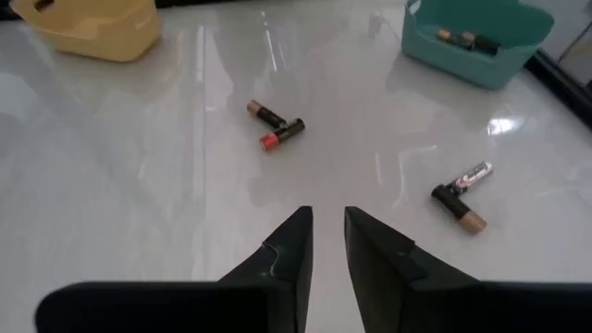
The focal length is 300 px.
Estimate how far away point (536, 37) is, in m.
0.347
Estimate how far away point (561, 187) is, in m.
0.275
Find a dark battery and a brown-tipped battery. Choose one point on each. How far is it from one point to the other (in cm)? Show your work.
Dark battery: at (260, 111), depth ≈ 32.3 cm
Brown-tipped battery: at (270, 141), depth ≈ 29.7 cm
Difference in the image plane ≈ 3.8 cm
Depth difference = 32.3 - 29.7 = 2.6 cm
Distance = √(difference in the image plane² + depth difference²) = √(3.8² + 2.6²) = 4.6 cm
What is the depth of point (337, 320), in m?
0.214
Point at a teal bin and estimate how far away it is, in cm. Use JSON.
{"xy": [506, 21], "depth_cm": 37.3}
